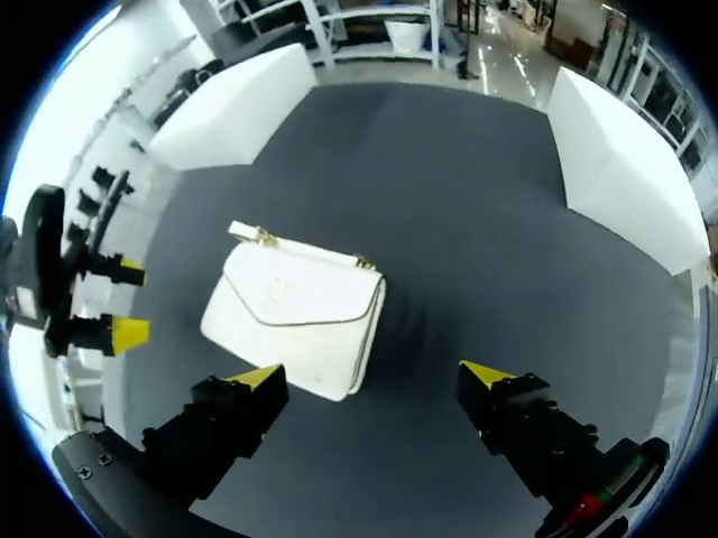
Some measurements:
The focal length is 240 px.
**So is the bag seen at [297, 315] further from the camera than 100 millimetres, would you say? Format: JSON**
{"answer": true}

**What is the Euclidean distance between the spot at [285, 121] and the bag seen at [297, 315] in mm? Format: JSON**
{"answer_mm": 448}

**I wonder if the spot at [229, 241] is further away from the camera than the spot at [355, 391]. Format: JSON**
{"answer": true}

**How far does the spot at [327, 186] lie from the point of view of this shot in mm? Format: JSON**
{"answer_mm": 336}

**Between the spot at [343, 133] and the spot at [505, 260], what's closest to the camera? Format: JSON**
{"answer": "spot at [505, 260]"}

